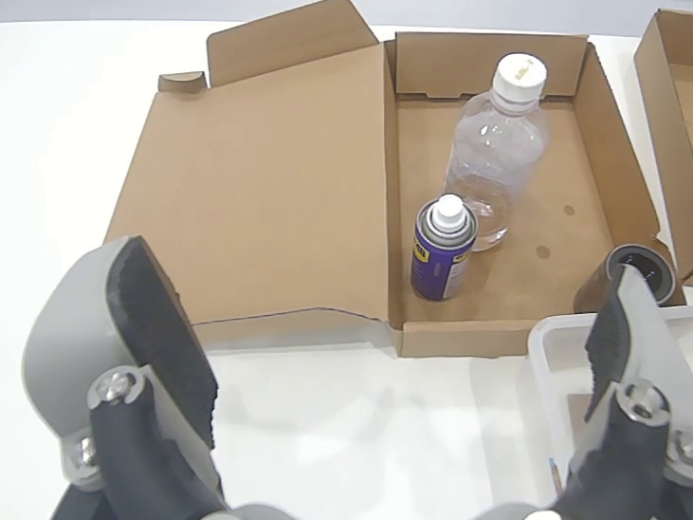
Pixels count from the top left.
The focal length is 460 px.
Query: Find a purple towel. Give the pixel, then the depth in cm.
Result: There isn't a purple towel in this view.
Query: For my lab report, what is the width of the purple spray can (cm)?
Result: Maybe 4.1 centimeters.
